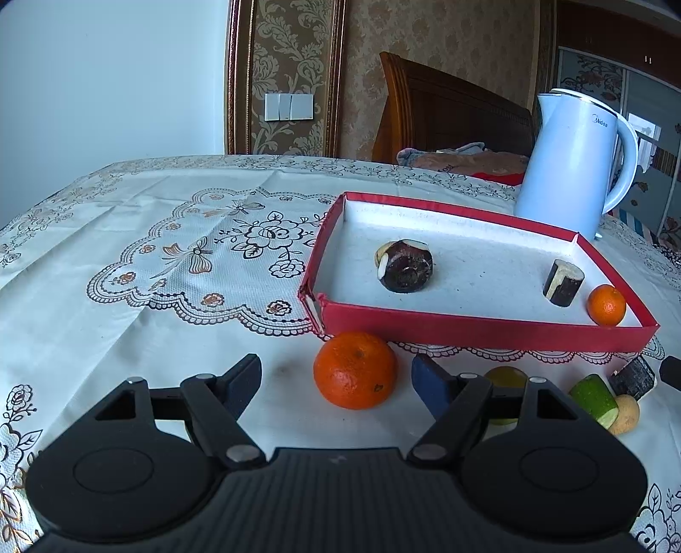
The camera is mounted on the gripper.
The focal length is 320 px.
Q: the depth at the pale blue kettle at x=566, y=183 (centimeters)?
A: Estimated at 35.7 cm.
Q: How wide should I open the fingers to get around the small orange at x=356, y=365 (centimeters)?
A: 4.2 cm or so.
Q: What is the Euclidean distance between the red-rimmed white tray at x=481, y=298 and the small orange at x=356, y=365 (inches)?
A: About 6.1 in, straight-line.
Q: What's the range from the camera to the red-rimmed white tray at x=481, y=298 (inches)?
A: Roughly 10.0 in.
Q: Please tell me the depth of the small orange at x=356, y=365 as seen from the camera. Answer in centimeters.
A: That's 15.2 cm.
